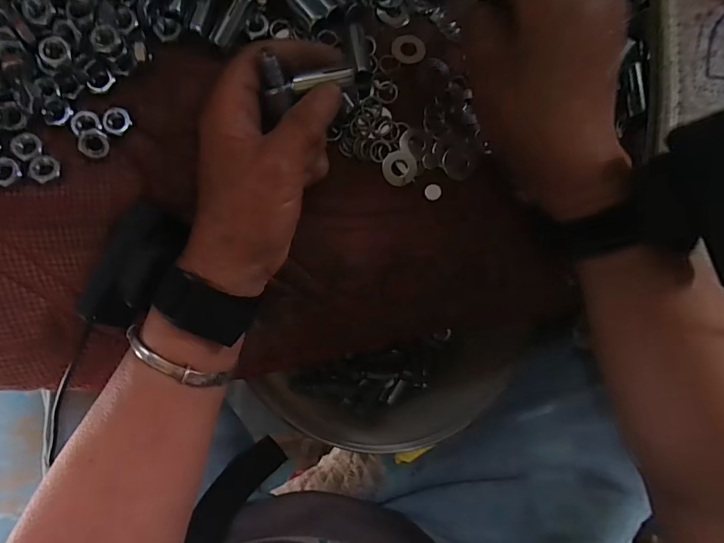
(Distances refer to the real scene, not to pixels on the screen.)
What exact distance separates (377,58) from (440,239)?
0.120 meters

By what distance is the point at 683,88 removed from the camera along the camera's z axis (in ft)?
0.898

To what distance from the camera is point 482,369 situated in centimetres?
48.2

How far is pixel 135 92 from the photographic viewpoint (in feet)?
0.793

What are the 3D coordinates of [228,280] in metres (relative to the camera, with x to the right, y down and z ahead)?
(-0.066, 0.005, 0.206)

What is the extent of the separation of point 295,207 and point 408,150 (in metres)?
0.097

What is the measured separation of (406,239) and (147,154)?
0.541 ft

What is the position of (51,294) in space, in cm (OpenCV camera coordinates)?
(-18.5, 1.4, 23.7)

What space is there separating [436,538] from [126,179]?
357 millimetres

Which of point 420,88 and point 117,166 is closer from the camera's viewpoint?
point 117,166

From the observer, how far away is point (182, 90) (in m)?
0.245

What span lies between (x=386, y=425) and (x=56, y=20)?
0.426 metres

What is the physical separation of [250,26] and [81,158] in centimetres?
12.8

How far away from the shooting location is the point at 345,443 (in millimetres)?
409

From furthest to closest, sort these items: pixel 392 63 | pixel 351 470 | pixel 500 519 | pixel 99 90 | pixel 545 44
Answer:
pixel 351 470
pixel 500 519
pixel 392 63
pixel 99 90
pixel 545 44

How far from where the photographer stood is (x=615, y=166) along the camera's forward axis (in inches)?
8.70

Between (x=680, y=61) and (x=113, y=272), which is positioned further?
(x=680, y=61)

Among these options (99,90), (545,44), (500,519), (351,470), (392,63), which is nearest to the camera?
(545,44)

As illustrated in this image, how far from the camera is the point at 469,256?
0.910 ft

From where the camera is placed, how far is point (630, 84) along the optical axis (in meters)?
0.297

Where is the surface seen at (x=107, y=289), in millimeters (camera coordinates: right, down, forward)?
(-131, 9, 208)

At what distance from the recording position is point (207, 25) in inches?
9.66
